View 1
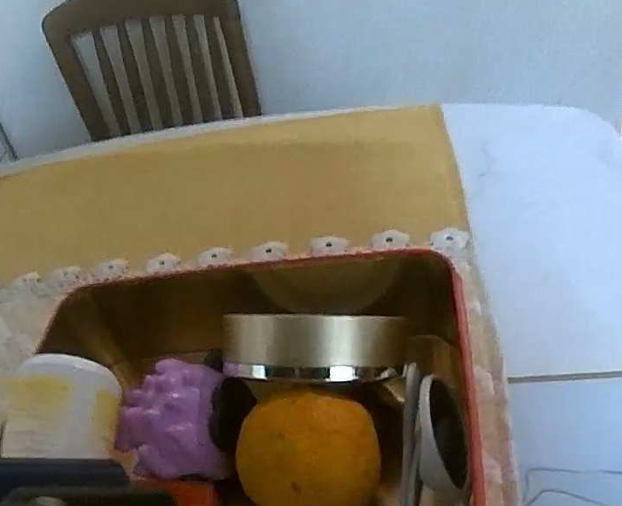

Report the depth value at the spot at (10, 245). 469 mm
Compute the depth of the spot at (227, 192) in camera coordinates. 451 mm
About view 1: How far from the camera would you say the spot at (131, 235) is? 437 mm
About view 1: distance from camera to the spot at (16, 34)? 1165 mm
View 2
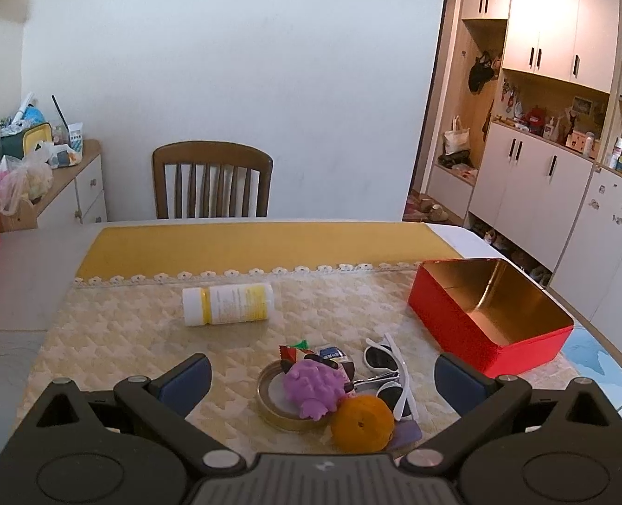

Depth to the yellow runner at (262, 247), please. 575 mm
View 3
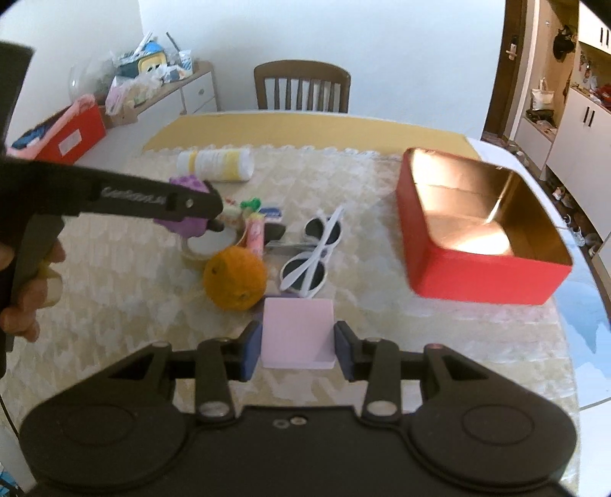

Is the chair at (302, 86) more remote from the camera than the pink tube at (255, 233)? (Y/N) Y
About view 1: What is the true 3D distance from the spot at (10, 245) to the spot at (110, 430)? 294 mm
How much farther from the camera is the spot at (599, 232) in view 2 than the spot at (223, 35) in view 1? 548 mm
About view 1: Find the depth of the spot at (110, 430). 233 mm
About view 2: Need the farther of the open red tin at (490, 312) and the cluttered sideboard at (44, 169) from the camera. the cluttered sideboard
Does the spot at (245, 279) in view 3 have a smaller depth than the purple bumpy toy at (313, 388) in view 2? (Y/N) Y
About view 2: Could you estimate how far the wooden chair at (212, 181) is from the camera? 1243 mm
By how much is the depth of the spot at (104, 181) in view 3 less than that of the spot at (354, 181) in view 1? 338 mm
